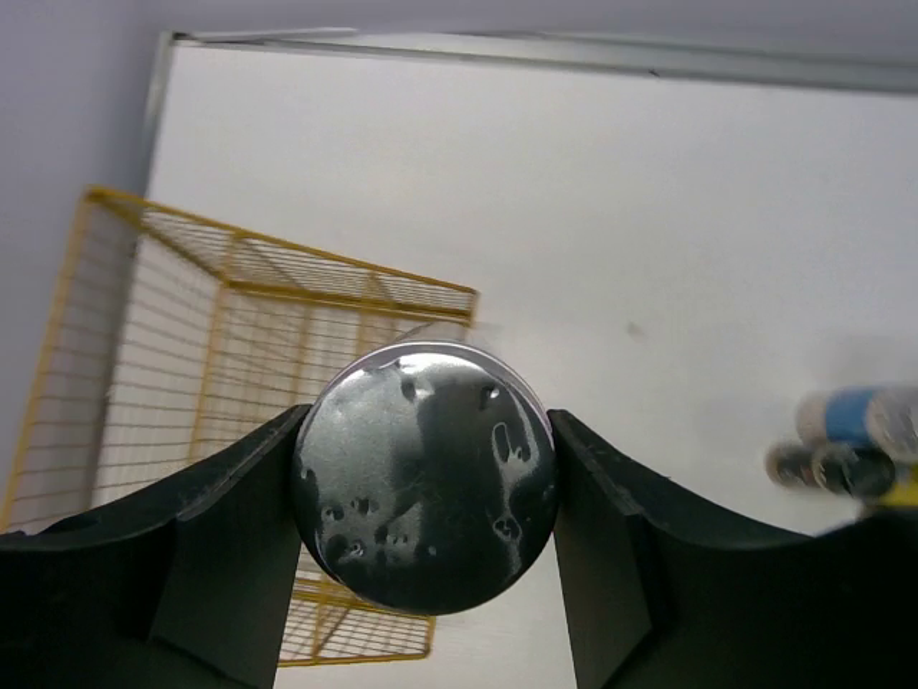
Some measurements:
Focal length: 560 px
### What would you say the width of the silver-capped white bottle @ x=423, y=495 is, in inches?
About 2.2 in across.

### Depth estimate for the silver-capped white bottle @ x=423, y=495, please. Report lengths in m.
Roughly 0.114 m from the viewpoint.

